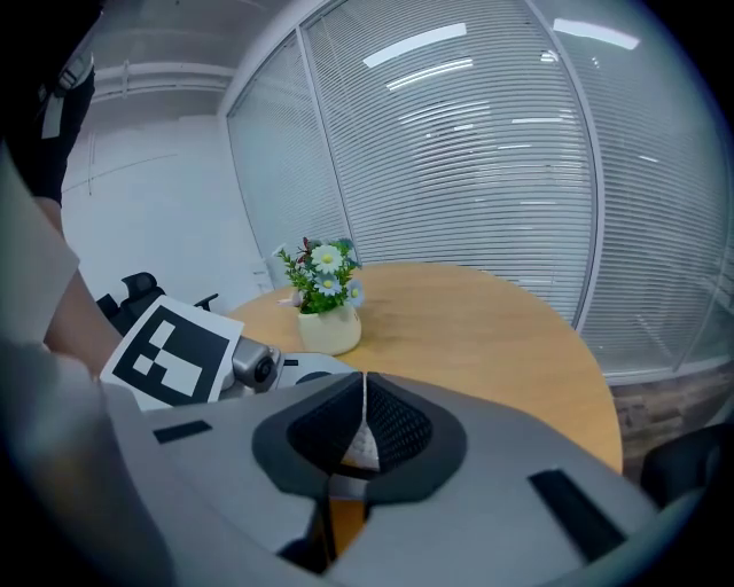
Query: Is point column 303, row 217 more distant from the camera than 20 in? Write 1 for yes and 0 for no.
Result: 1
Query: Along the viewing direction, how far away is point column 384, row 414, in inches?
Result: about 3.1 in
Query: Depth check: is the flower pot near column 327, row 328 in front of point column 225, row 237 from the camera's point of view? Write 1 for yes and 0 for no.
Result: 1
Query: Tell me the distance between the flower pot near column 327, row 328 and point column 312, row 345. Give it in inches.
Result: about 1.8 in
